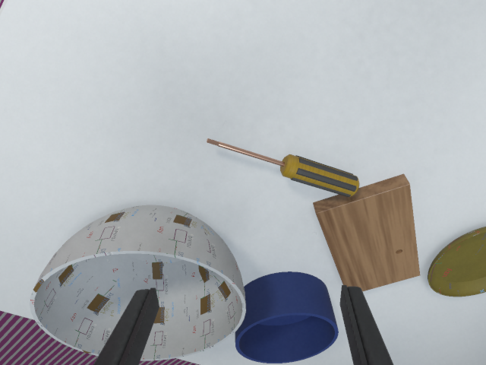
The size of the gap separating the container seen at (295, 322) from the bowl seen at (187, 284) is 5 cm.
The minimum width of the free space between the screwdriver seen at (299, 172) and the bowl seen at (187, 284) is 7 cm.
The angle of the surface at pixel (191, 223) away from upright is 23°.
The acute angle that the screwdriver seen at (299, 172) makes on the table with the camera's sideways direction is 22°.
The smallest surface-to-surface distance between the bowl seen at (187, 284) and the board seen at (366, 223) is 9 cm.
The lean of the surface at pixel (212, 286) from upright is 31°.
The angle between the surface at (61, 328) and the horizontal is 88°.
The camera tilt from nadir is 40°.
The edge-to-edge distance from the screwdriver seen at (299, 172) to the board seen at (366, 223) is 1 cm.
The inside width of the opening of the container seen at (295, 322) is 12 cm.
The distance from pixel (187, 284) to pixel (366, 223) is 21 cm.
